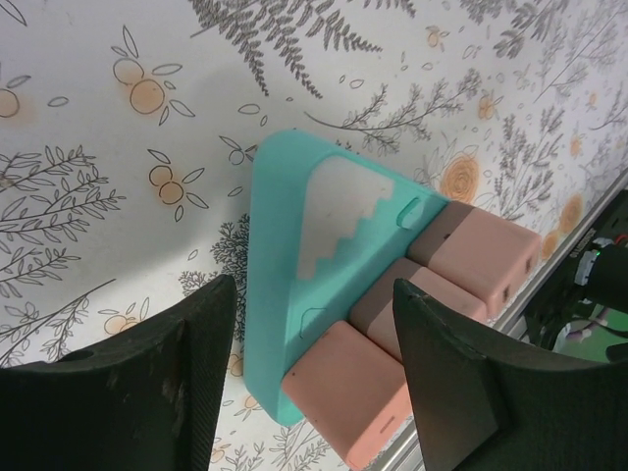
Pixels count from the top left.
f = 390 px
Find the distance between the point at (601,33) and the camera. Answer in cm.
30.8
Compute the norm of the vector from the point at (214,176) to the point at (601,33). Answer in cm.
34.1
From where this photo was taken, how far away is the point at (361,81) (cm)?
19.2
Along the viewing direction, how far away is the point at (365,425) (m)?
0.140
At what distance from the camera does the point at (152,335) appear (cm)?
8.8
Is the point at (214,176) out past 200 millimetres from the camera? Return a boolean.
false
